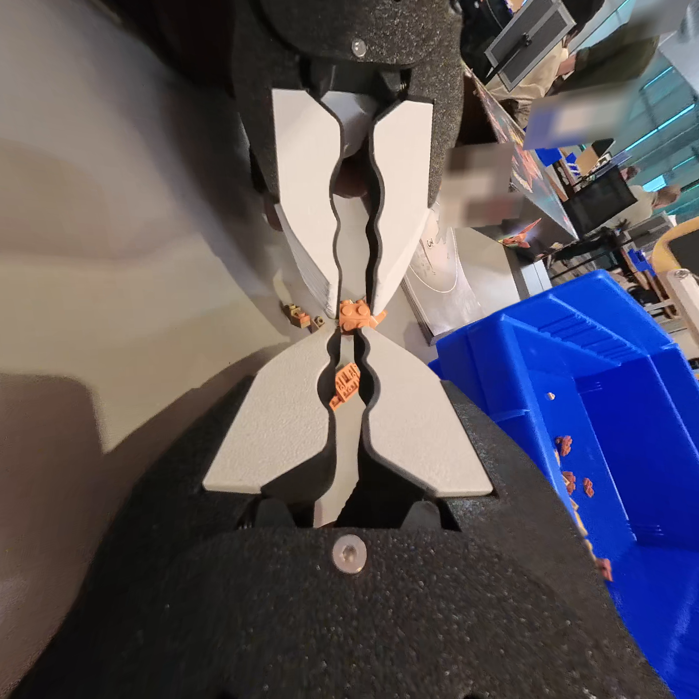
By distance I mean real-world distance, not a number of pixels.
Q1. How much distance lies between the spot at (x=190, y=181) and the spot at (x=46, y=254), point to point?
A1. Roughly 8.7 cm in a straight line.

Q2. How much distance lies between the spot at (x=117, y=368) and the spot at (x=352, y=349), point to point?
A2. Roughly 13.1 cm in a straight line.

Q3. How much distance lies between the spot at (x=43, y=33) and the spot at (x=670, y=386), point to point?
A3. Roughly 57.3 cm in a straight line.

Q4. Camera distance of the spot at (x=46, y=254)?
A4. Around 12.2 cm.

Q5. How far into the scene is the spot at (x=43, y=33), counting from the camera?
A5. 15.4 cm from the camera.

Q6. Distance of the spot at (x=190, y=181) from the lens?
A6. 17.7 cm or so.

